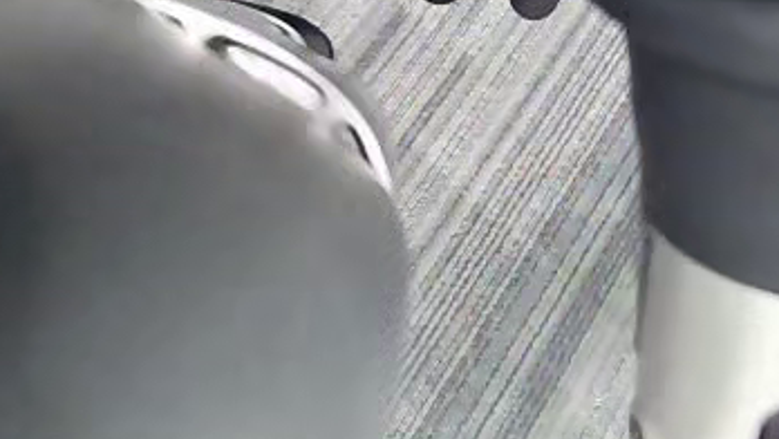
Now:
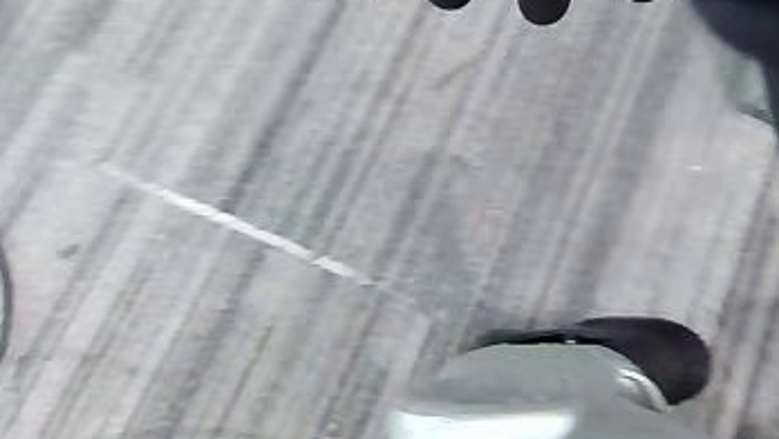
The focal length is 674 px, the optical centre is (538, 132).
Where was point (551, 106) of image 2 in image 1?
[477, 317]
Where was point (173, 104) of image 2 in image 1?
hidden
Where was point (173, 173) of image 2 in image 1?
hidden
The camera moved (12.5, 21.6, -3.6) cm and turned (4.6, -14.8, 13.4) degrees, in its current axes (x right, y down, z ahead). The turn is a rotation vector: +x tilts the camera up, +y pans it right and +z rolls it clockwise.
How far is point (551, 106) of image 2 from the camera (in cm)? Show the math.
Same point in image 1: (477, 317)
Lens distortion: small
Without the rotation = (477, 317) rotated by (-4.6, 14.8, -13.4) degrees = (705, 369)
Disparity in y = 369 − 106 = 263 px
Pixels from centre = 369 − 132 = 237 px
Depth = (focal length × move down − pixels from centre × move ahead) / disparity = (674 × 21.6 − 237 × (-3.6)) / 263 = (14558.4 − (-853.2)) / 263 = 15411.6 / 263 = 58.6 cm
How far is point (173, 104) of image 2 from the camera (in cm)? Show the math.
Same point in image 1: hidden, so can't triangulate
Depth ≈ 57.0 cm
